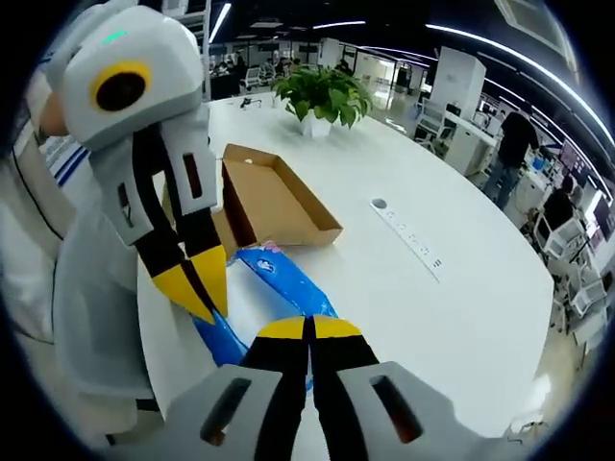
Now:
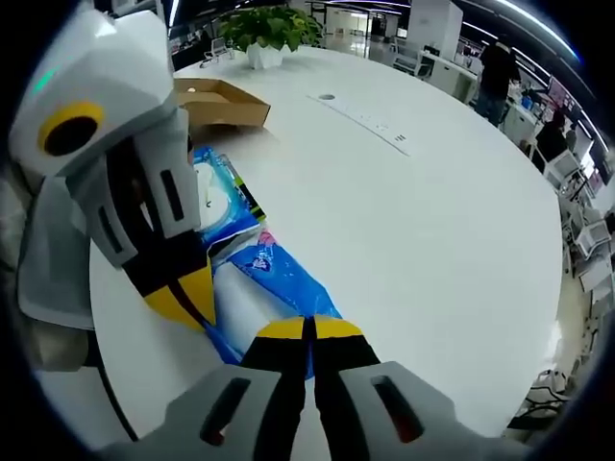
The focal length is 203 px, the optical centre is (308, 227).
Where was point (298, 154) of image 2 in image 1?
[362, 282]
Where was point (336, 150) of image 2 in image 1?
[391, 280]
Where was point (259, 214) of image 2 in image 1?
hidden
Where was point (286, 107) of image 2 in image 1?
[346, 212]
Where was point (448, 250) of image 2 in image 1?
[453, 362]
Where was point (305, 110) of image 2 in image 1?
[363, 222]
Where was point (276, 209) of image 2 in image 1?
hidden
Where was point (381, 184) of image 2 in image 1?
[420, 316]
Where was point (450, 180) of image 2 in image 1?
[467, 303]
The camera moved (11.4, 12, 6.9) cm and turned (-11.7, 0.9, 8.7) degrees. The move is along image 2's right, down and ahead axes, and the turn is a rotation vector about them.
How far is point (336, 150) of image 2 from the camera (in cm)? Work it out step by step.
Match in image 1: (391, 280)
Lens distortion: too large to triangulate
Depth by eye ≈ 29.1 cm
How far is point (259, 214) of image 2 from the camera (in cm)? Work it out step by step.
Match in image 1: hidden, so can't triangulate
Depth by eye ≈ 21.8 cm
